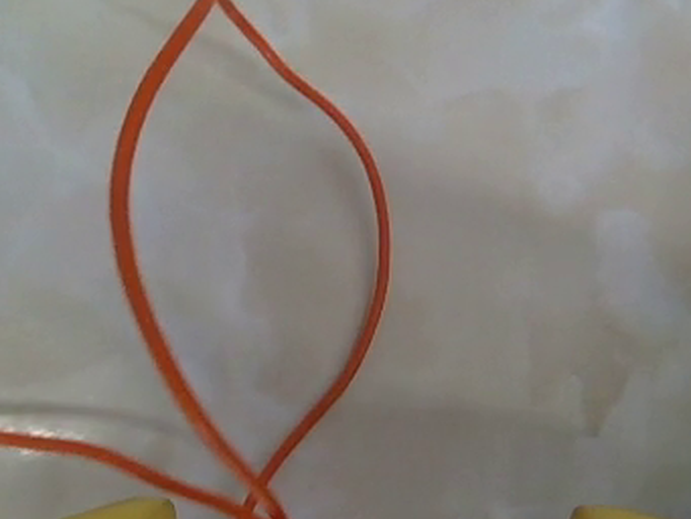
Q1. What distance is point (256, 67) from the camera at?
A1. 13.7 cm

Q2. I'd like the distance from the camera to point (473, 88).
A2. 14.4 cm

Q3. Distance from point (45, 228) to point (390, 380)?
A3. 6.1 cm

